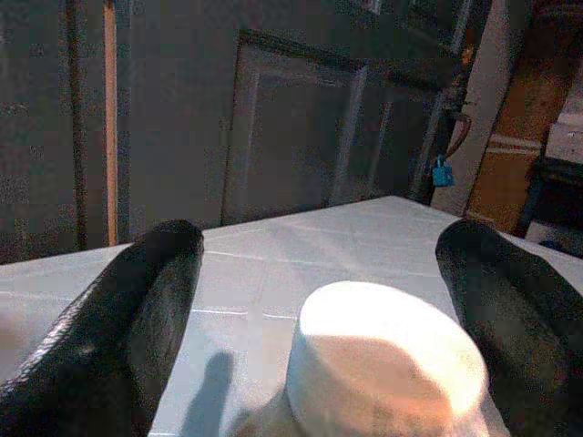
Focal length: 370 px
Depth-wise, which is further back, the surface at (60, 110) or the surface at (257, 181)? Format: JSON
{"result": "surface at (257, 181)"}
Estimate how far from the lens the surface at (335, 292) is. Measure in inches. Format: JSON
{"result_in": 3.2}
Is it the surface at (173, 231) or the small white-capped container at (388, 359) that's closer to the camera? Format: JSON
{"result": "small white-capped container at (388, 359)"}
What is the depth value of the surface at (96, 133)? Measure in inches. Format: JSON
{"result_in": 14.4}
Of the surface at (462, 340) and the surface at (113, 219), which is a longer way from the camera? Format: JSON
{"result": "surface at (113, 219)"}
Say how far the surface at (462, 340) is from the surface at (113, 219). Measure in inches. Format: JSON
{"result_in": 16.1}
